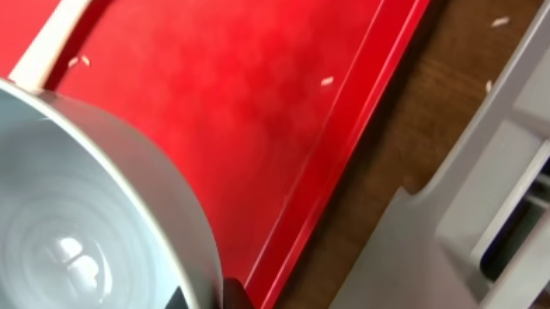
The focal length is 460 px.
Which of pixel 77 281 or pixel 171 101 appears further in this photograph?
pixel 171 101

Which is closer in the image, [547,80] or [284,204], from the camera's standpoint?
[547,80]

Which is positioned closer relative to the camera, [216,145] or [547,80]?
[547,80]

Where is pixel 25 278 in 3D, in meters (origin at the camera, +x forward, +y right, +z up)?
(0.134, -0.078, -0.039)

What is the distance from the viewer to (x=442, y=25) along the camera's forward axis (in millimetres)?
211

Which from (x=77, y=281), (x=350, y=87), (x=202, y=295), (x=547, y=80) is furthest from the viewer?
(x=350, y=87)

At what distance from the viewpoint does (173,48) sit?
8.76 inches

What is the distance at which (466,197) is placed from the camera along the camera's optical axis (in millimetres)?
172

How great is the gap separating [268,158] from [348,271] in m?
0.072

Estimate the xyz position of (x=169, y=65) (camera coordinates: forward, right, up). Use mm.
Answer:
(225, -54, 45)

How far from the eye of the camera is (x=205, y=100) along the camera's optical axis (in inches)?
8.97

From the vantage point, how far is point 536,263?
0.129 metres

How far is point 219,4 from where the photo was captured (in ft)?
0.706

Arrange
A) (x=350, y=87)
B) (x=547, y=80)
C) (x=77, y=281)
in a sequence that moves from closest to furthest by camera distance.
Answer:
(x=77, y=281) < (x=547, y=80) < (x=350, y=87)

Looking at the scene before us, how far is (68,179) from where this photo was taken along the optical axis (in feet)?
0.408

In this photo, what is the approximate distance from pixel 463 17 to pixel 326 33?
0.192 ft

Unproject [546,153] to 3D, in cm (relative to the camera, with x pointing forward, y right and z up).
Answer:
(15.6, 8.4, 0.1)

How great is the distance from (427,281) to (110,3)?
0.619 ft

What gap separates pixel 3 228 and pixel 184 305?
0.087 m

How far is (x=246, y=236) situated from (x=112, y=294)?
0.117 metres

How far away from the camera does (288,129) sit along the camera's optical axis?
22.8 centimetres

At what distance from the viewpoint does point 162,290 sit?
0.404 ft

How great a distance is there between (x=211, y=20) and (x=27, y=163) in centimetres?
12.2
